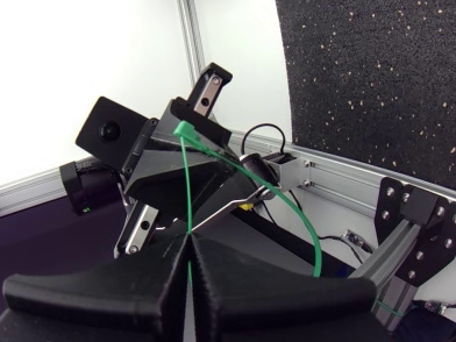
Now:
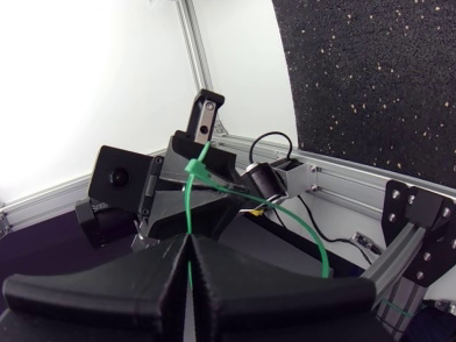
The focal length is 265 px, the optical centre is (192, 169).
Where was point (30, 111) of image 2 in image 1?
[23, 94]
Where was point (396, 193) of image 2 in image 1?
[390, 191]
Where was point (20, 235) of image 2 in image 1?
[6, 220]
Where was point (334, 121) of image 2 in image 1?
[330, 117]
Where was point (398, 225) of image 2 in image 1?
[391, 222]
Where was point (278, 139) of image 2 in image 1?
[272, 132]
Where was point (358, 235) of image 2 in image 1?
[349, 233]
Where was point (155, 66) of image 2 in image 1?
[151, 55]
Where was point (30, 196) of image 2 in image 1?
[18, 180]
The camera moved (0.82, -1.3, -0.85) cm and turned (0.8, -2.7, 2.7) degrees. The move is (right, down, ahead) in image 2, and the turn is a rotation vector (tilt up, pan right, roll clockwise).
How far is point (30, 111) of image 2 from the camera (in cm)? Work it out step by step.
Same point in image 1: (23, 94)
Lens distortion: too large to triangulate
Depth by eye ≈ 62.5 cm
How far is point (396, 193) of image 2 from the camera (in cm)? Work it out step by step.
Same point in image 1: (390, 191)
Lens distortion: too large to triangulate
Depth by eye ≈ 29.9 cm
